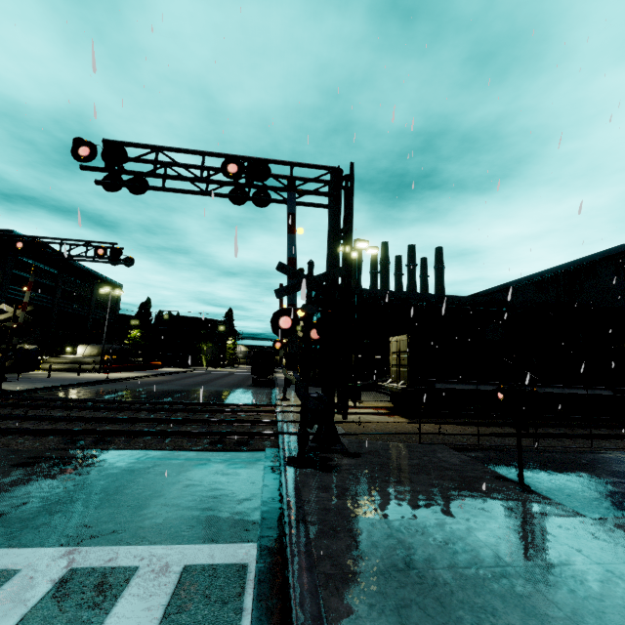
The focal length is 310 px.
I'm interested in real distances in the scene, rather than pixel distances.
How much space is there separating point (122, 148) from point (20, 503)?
8852 mm

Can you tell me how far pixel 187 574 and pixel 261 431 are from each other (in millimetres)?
7641

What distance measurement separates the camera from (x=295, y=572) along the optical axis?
3.66 m

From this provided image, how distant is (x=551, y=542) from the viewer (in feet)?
15.2

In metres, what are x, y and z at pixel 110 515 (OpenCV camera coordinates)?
(-3.44, 3.46, 5.34)

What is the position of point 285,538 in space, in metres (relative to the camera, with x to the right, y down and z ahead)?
(-0.38, 3.24, 4.48)

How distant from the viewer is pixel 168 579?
12.7 feet

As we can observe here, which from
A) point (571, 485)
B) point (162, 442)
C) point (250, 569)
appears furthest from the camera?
point (162, 442)

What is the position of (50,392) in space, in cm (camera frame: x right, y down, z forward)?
(-1725, 524, 2056)

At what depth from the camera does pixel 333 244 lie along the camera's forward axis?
1003cm

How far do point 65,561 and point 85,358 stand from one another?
4401 cm

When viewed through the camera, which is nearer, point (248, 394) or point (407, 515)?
point (407, 515)

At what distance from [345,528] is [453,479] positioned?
11.7ft

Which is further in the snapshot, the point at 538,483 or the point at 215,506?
the point at 538,483

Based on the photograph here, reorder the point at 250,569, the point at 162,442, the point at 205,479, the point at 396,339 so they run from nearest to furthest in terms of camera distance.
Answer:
the point at 250,569 < the point at 205,479 < the point at 162,442 < the point at 396,339

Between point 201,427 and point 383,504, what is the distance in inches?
324

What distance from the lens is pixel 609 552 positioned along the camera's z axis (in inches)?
175

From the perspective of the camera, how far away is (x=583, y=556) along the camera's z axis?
14.2 feet

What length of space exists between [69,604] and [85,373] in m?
42.6

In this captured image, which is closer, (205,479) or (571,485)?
(205,479)

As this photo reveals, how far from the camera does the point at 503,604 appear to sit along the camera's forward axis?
3346 millimetres

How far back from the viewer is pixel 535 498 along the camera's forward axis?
6.21 meters

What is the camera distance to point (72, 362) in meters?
39.3
